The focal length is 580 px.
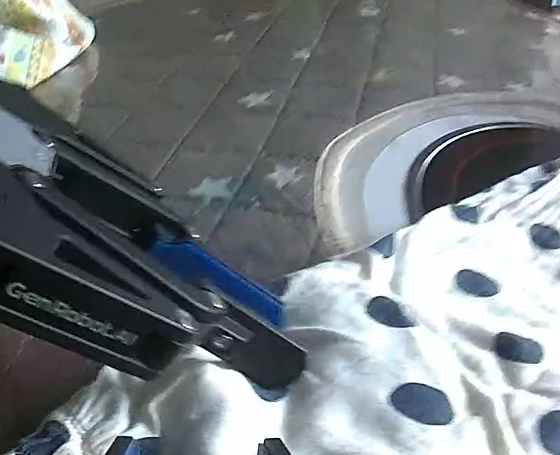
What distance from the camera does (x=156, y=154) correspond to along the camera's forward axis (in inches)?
14.71

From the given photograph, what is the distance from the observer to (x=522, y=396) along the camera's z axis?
7.96 inches

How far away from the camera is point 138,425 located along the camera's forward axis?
16.8cm

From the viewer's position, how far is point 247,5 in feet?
2.070

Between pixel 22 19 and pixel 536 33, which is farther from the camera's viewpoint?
pixel 536 33

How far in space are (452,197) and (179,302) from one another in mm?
241

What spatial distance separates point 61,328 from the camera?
118mm

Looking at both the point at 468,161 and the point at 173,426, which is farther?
the point at 468,161

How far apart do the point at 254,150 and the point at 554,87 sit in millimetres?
291

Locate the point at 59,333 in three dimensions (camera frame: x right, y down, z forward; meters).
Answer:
(-0.048, 0.022, 0.119)

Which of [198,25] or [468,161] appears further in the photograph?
[198,25]

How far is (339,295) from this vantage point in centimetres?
22.4

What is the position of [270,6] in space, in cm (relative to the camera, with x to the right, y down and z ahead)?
(-0.4, -24.9, 62.5)

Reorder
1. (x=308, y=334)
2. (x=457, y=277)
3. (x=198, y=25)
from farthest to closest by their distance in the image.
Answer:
1. (x=198, y=25)
2. (x=457, y=277)
3. (x=308, y=334)

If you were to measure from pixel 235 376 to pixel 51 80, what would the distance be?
1.332ft

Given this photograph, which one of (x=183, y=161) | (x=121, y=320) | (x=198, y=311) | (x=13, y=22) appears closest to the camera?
(x=121, y=320)

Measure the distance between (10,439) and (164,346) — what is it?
0.423 feet

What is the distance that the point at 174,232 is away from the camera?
0.688ft

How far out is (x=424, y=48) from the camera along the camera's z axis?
0.521 metres

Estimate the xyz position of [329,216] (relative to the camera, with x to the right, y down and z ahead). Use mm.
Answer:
(27, -6, 319)

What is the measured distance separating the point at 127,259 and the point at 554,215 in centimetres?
26.2

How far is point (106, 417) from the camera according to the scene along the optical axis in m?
0.167

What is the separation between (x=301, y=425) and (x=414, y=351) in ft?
0.180
